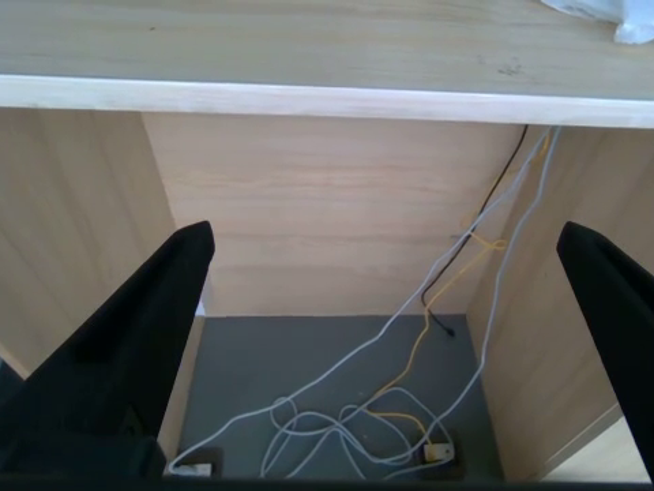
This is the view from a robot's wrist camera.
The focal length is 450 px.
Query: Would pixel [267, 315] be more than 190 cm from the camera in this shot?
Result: No
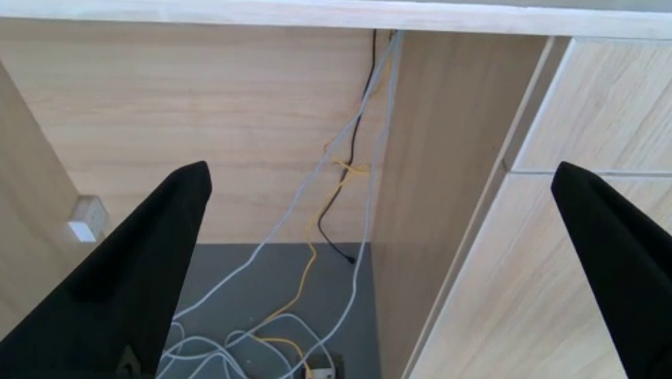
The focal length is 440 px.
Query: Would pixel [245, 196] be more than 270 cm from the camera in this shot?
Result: No
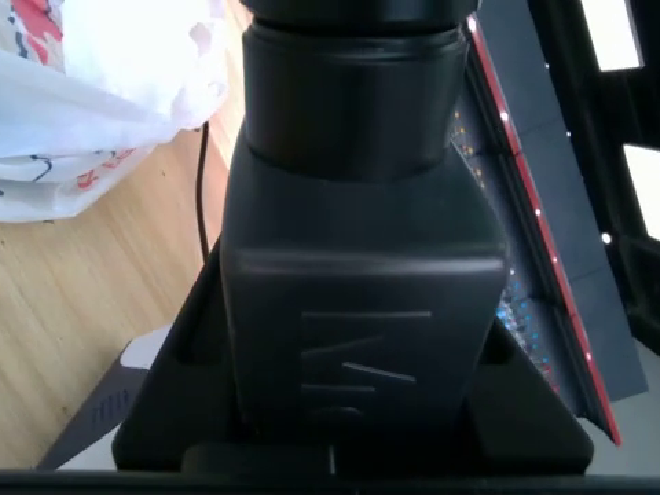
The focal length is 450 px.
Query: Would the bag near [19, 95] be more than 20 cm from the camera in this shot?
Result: No
